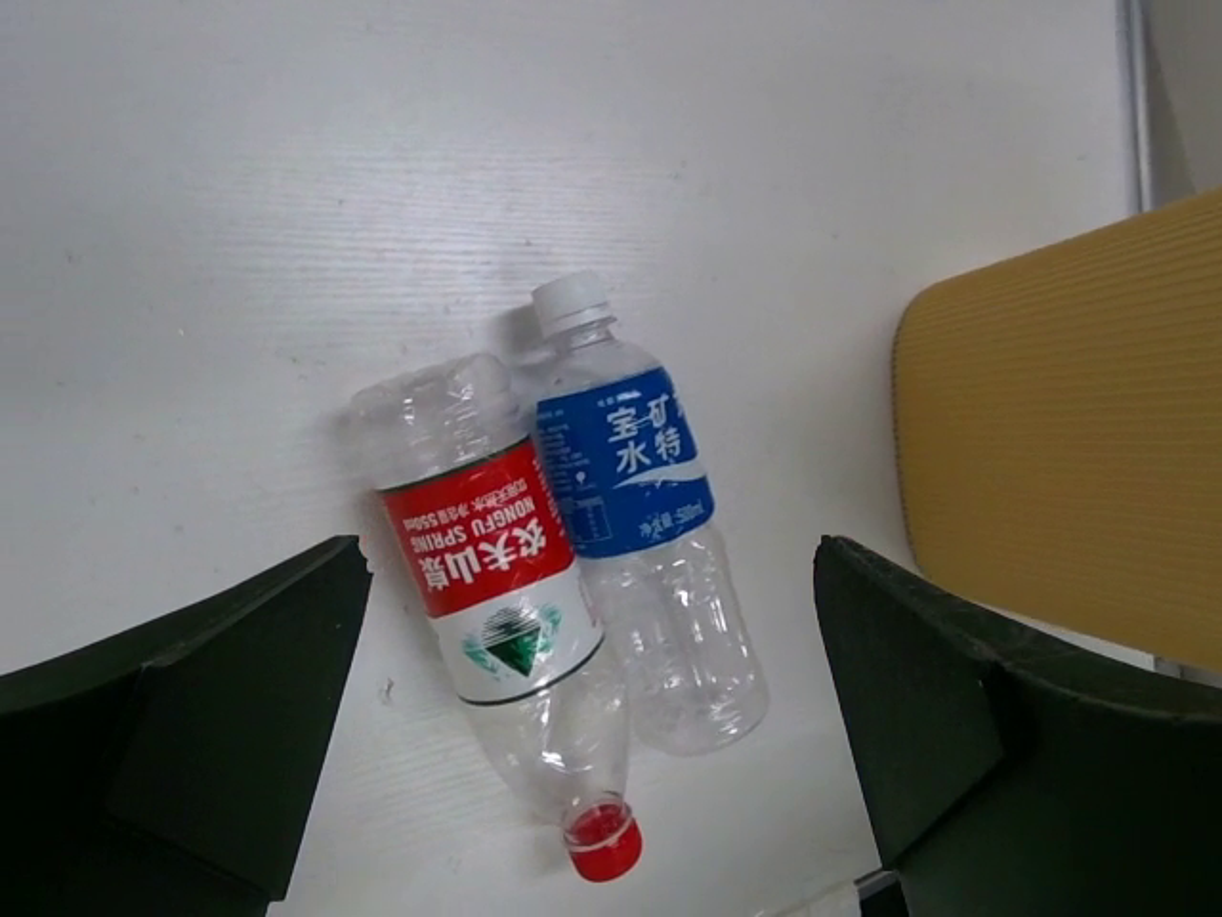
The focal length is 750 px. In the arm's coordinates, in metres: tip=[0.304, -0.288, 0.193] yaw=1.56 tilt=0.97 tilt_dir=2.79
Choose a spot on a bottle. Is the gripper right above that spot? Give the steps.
Bottle: at (631, 486)
Where the gripper would land: (440, 517)
Error right in the image ≈ 0.075 m
Error up in the image ≈ 0.010 m
Image right, in the arm's axes = (cos(yaw), sin(yaw)) = (cos(1.56), sin(1.56)) = (0.011, 1.000)
Image up, in the arm's axes = (-sin(yaw), cos(yaw)) = (-1.000, 0.011)
Move = error right × image right + error up × image up = 0.075 × (0.011, 1.000) + 0.010 × (-1.000, 0.011) = (-0.009, 0.075) m
Goal = tip + move = (0.304, -0.288) + (-0.009, 0.075) = (0.295, -0.213) m
Distance to move = √((-0.009)² + 0.075²) = 0.076 m
Lined up (within 0.02 m)? 0.076 ≥ 0.02, so no
